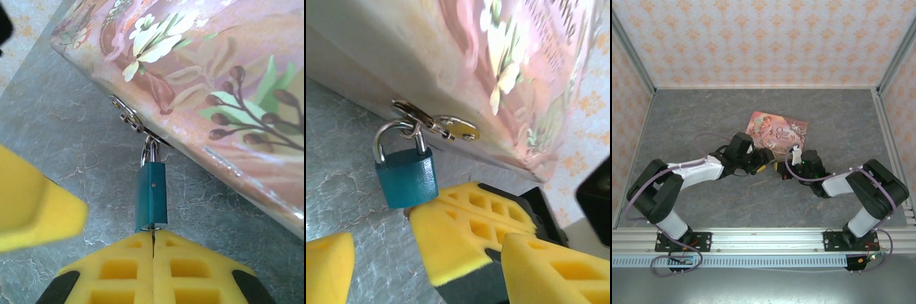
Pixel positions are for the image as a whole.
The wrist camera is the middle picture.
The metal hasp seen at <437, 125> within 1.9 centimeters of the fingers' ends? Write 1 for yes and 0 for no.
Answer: 0
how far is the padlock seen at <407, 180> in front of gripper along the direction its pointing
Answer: 2.1 centimeters.
